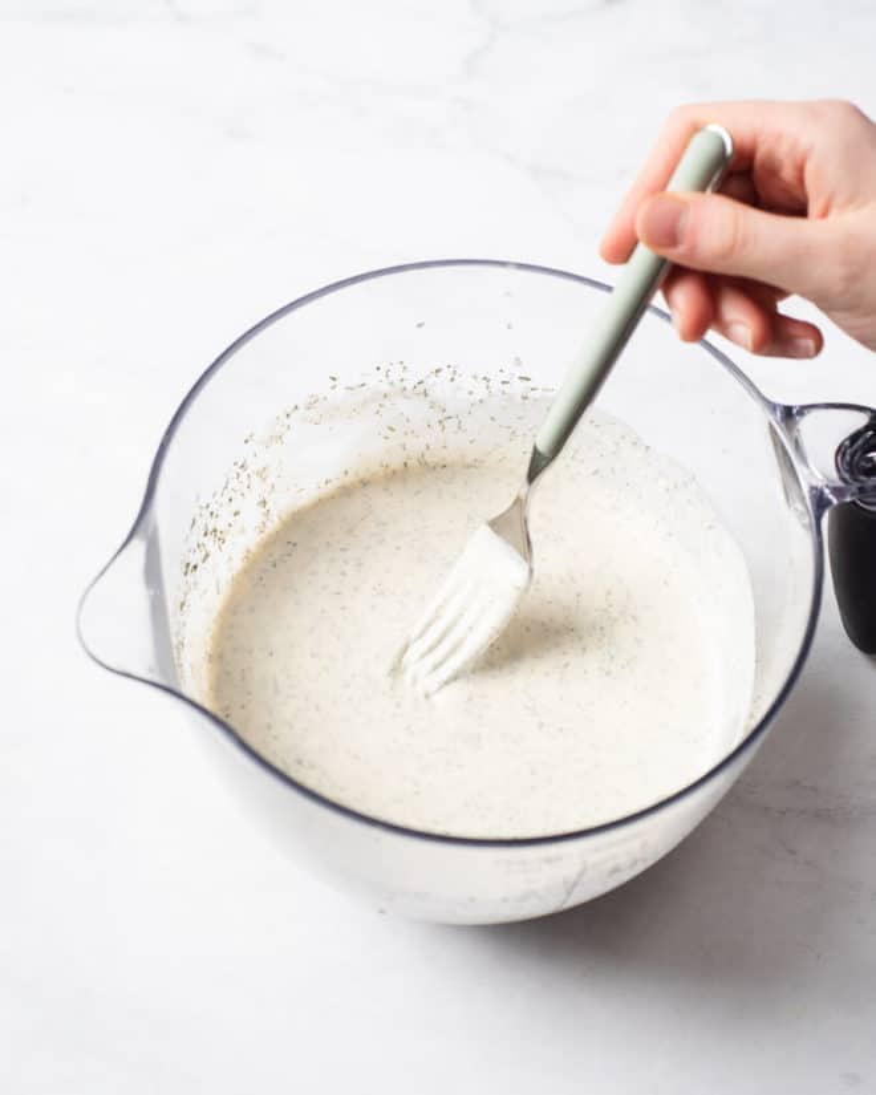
What is the distance between the camera and the cup rim? 56.6 centimeters
From the image, estimate how long the creamy white dressing at (542,684) really is. 16.7 centimeters
Give an estimate of the overall length of the fork. 18.9 centimeters
Could a parallel gripper set to 30 centimeters close around the cup rim? (yes/no) yes
How long is the fork handle at (627,300) in actual size? 10.3 centimeters
